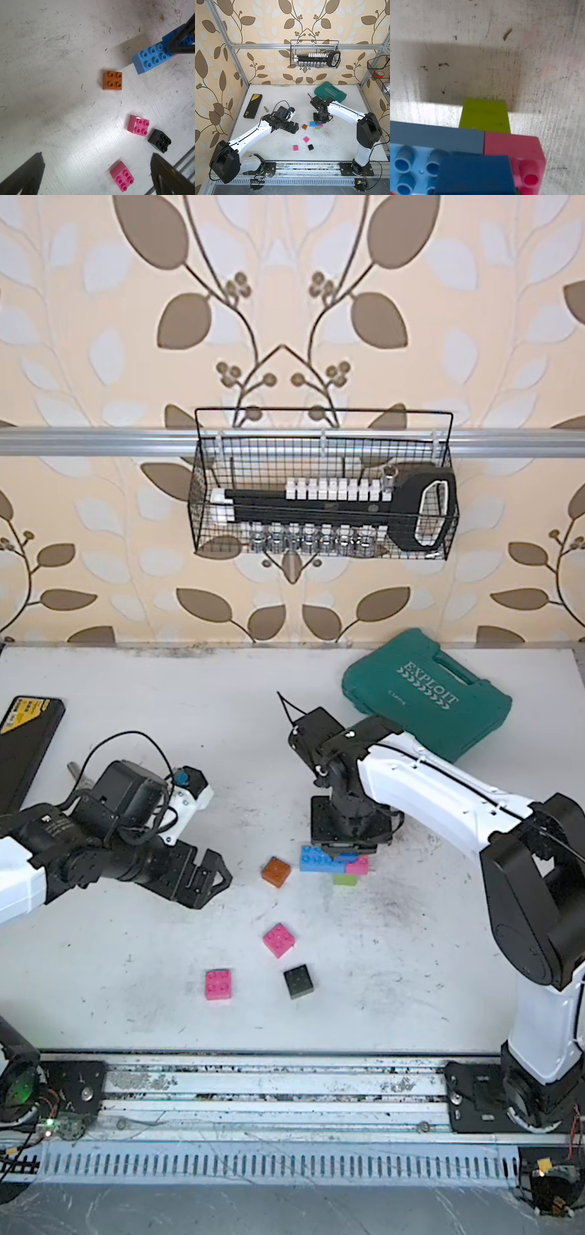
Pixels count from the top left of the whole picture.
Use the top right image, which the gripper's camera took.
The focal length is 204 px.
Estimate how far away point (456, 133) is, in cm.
10.9
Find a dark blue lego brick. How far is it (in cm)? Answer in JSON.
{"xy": [475, 181], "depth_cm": 8.1}
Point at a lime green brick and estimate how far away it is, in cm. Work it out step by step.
Pixel: (483, 115)
Endpoints: (461, 113), (508, 117)
Span in the image = sqrt((508 - 461)**2 + (117 - 113)**2) = 47 px
Physical span ~ 3.2 cm
Depth = focal length * physical span / span in the image = 204 * 3.2 / 47 = 13.9 cm
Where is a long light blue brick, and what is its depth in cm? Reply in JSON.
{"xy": [400, 159], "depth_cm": 10.3}
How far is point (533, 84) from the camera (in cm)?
15.2
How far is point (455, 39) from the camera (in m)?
0.142
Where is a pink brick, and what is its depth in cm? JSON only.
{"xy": [526, 159], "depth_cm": 9.7}
